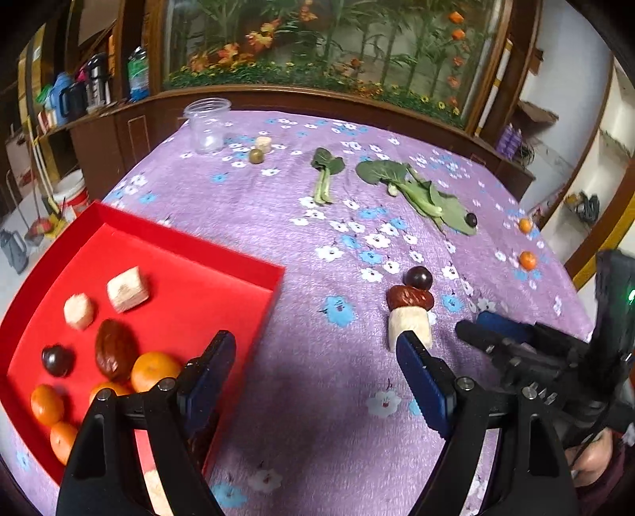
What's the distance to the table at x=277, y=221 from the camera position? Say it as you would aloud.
Two hundred fifty-eight millimetres
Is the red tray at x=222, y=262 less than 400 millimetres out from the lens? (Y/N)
Y
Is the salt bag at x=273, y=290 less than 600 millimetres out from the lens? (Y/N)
No salt bag visible
